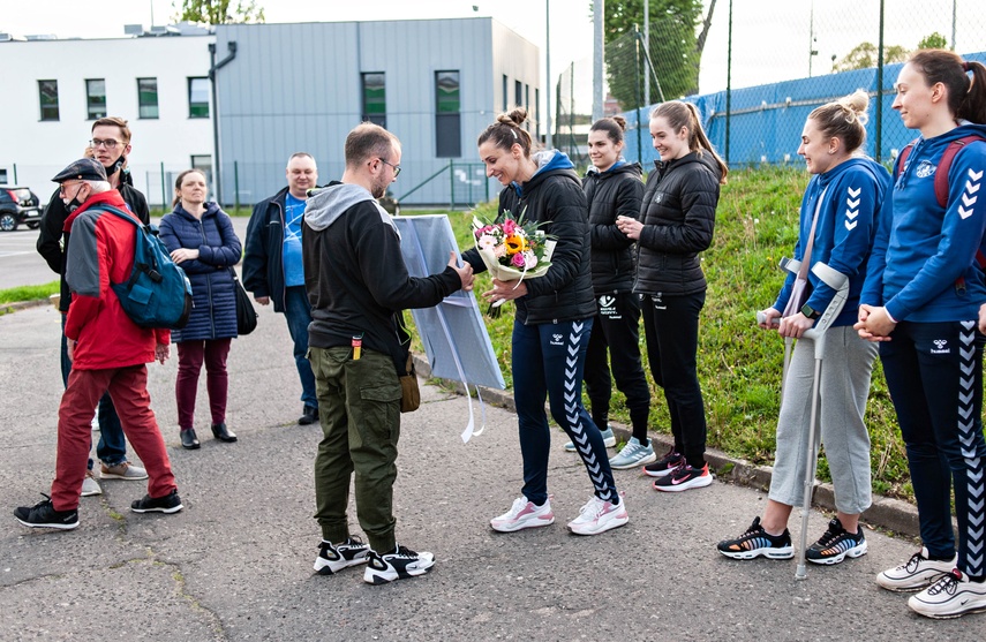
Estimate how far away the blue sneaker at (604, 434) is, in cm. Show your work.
Edges: (565, 451), (614, 434)
True size across the view ≈ 36.2 cm
Apparent size = √((614 - 565)² + (451 - 434)²) = 52 px
Focal length ≈ 950 px
Distance = focal length · true size / apparent size = 950 · 36.2 / 52 = 661.3 cm
